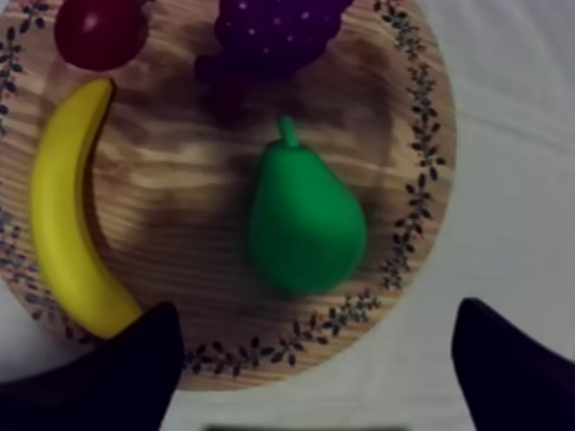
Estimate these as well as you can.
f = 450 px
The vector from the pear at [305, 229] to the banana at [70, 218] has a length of 0.116 meters.
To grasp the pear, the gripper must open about 0.059 meters.
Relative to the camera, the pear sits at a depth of 0.210 meters.
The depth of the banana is 0.188 meters.
